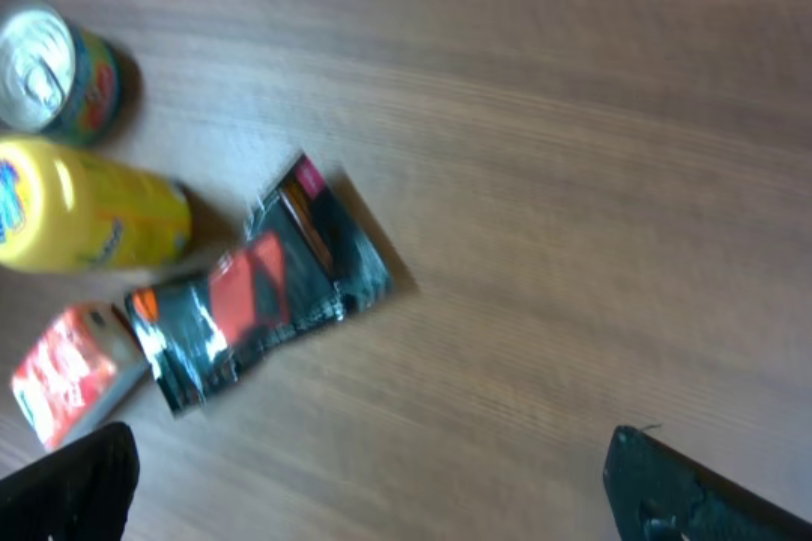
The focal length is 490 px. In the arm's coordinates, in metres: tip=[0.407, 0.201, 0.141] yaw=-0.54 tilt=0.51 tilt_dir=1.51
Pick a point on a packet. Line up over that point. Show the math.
Packet: at (304, 277)
Going straight down, the gripper lands at: (447, 346)
Offset right in the image ≈ -0.073 m
Offset up in the image ≈ 0.033 m
Image right, in the arm's axes = (cos(yaw), sin(yaw)) = (cos(-0.54), sin(-0.54)) = (0.858, -0.514)
Image up, in the arm's axes = (-sin(yaw), cos(yaw)) = (0.514, 0.858)
Move = offset right * image right + offset up * image up = -0.073 * (0.858, -0.514) + 0.033 * (0.514, 0.858) = (-0.046, 0.066) m
Target = tip + move = (0.407, 0.201) + (-0.046, 0.066) = (0.361, 0.267) m
Distance to move = sqrt((-0.046)^2 + 0.066^2) = 0.080 m
Lined up already (within 0.02 m)? 0.080 >= 0.02, so no
